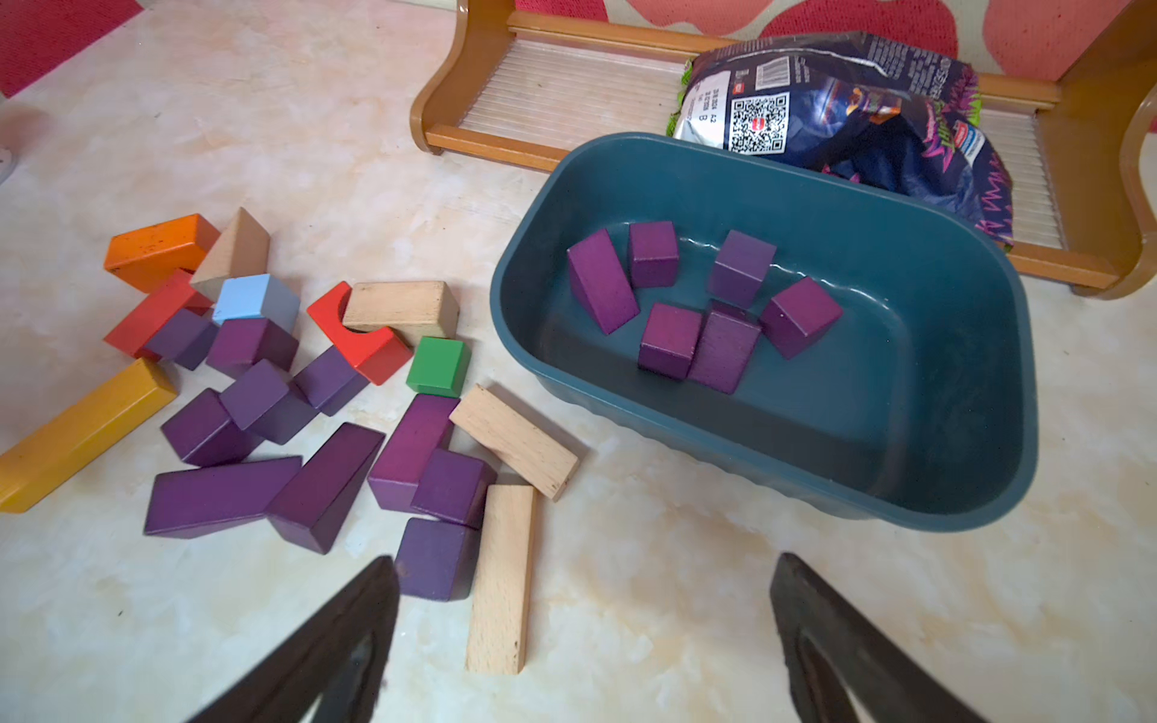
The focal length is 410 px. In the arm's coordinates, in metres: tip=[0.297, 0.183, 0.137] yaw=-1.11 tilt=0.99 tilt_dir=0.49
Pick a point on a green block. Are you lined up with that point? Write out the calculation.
Green block: at (440, 365)
Where the gripper would land if lowered straight down: (595, 589)
Gap right in the image ~ -0.093 m
Gap up in the image ~ 0.111 m
Image right, in the arm's axes = (cos(yaw), sin(yaw)) = (cos(-1.11), sin(-1.11)) = (0.445, -0.896)
Image up, in the arm's axes = (-sin(yaw), cos(yaw)) = (0.896, 0.445)
Move = gap right * image right + gap up * image up = -0.093 * (0.445, -0.896) + 0.111 * (0.896, 0.445) = (0.058, 0.133) m
New position = tip + move = (0.297, 0.183) + (0.058, 0.133) = (0.355, 0.316) m
Length of the move = sqrt(0.058**2 + 0.133**2) = 0.145 m
Lined up (within 0.02 m)? 0.145 >= 0.02, so no
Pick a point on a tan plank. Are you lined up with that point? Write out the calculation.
Tan plank: at (496, 643)
Where the gripper would land if lowered straight down: (595, 589)
Gap right in the image ~ -0.045 m
Gap up in the image ~ -0.021 m
Image right, in the arm's axes = (cos(yaw), sin(yaw)) = (cos(-1.11), sin(-1.11)) = (0.445, -0.896)
Image up, in the arm's axes = (-sin(yaw), cos(yaw)) = (0.896, 0.445)
Move = gap right * image right + gap up * image up = -0.045 * (0.445, -0.896) + (-0.021) * (0.896, 0.445) = (-0.039, 0.031) m
New position = tip + move = (0.297, 0.183) + (-0.039, 0.031) = (0.258, 0.214) m
Length of the move = sqrt((-0.039)**2 + 0.031**2) = 0.050 m
Lined up (within 0.02 m)? 0.050 >= 0.02, so no
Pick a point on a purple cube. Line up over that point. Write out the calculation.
Purple cube: at (801, 312)
Where the gripper would land if lowered straight down: (595, 589)
Gap right in the image ~ 0.120 m
Gap up in the image ~ 0.130 m
Image right, in the arm's axes = (cos(yaw), sin(yaw)) = (cos(-1.11), sin(-1.11)) = (0.445, -0.896)
Image up, in the arm's axes = (-sin(yaw), cos(yaw)) = (0.896, 0.445)
Move = gap right * image right + gap up * image up = 0.120 * (0.445, -0.896) + 0.130 * (0.896, 0.445) = (0.170, -0.050) m
New position = tip + move = (0.297, 0.183) + (0.170, -0.050) = (0.467, 0.133) m
Length of the move = sqrt(0.170**2 + (-0.050)**2) = 0.177 m
Already lined up (within 0.02 m)? 0.177 >= 0.02, so no
